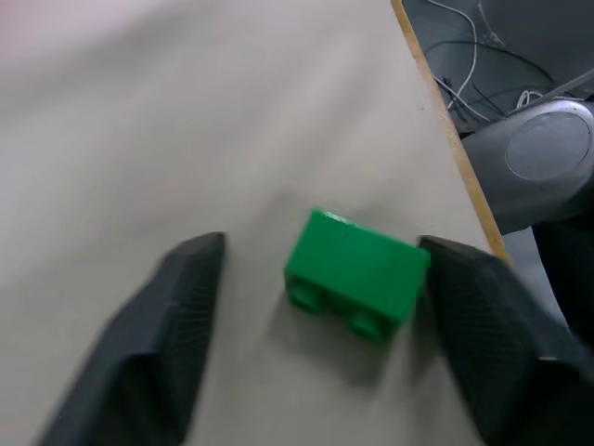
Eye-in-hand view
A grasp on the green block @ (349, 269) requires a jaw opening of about 2.9 centimetres.
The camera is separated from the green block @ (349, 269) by 8.5 centimetres.
